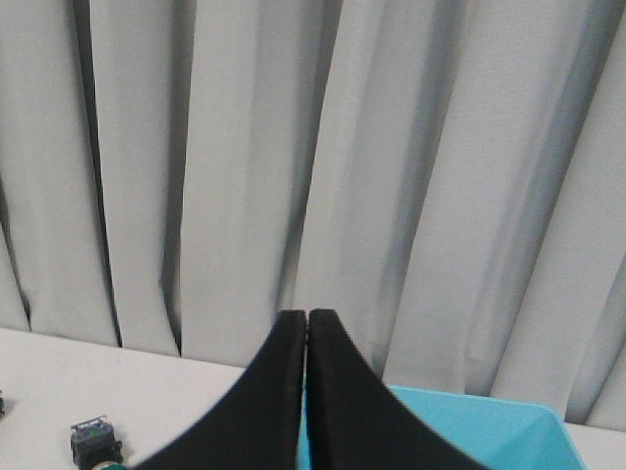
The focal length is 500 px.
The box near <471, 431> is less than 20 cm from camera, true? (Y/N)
N
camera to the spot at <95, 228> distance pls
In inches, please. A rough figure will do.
22
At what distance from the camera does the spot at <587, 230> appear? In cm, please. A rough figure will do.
47
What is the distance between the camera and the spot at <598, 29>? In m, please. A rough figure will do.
0.43
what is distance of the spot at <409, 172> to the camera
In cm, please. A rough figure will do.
49
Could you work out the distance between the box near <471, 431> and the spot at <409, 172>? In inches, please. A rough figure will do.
10
